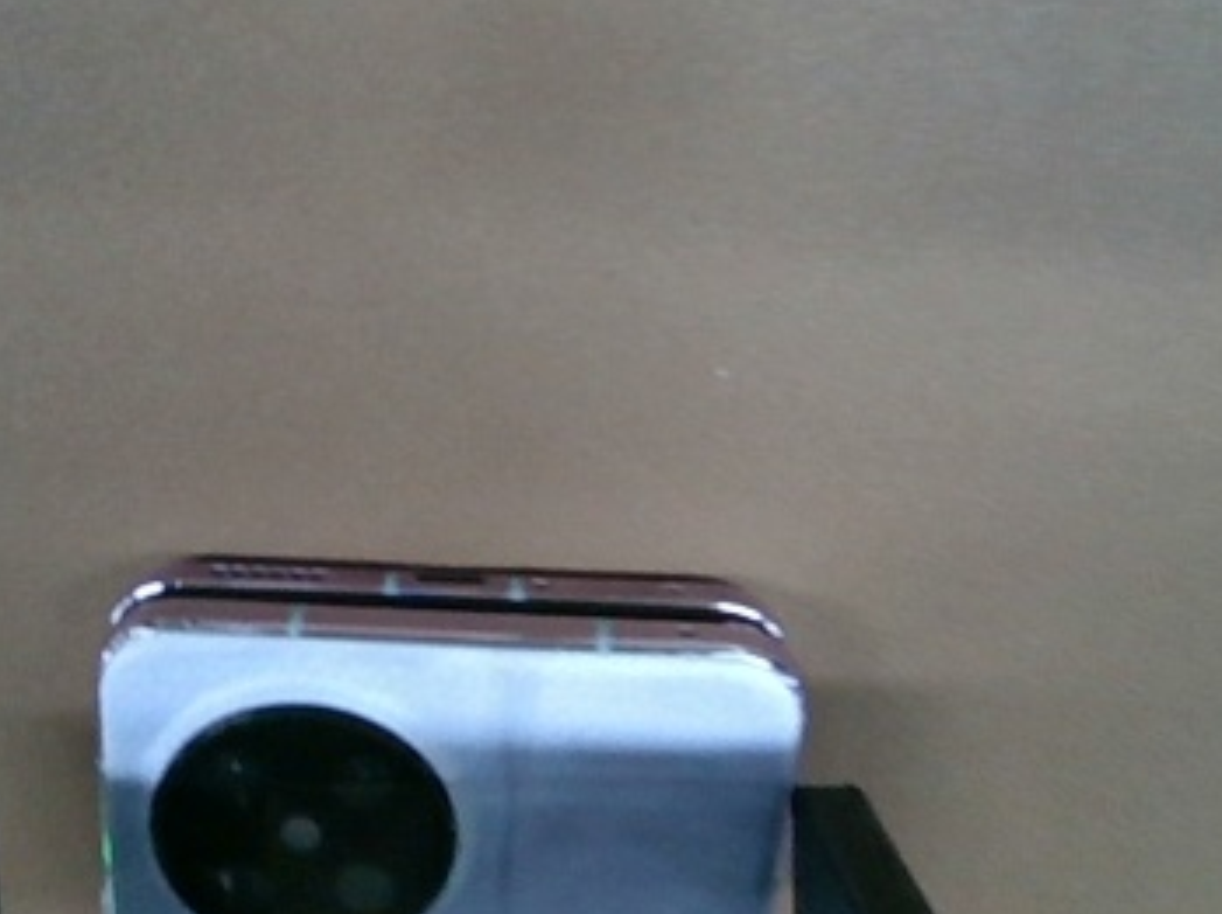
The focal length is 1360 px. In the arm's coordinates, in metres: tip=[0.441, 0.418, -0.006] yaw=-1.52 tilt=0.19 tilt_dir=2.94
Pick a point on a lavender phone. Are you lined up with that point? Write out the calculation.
Lavender phone: pixel (512, 842)
Where the gripper would land: (395, 813)
Error right in the picture ≈ 0.015 m
Error up in the picture ≈ 0.011 m (measured parallel to the ground, though from here the point appears below the landing spot)
Picture right, in the arm's axes = (cos(yaw), sin(yaw)) = (cos(-1.52), sin(-1.52)) = (0.051, -0.999)
Picture up, in the arm's axes = (-sin(yaw), cos(yaw)) = (0.999, 0.051)
Move = error right · picture right + error up · picture up = 0.015 · (0.051, -0.999) + 0.011 · (0.999, 0.051) = (0.012, -0.014) m
Target = tip + move = (0.441, 0.418) + (0.012, -0.014) = (0.453, 0.404) m
Length of the move = √(0.012² + (-0.014)²) = 0.018 m
Lined up (within 0.02 m)? 0.018 < 0.02, so yes
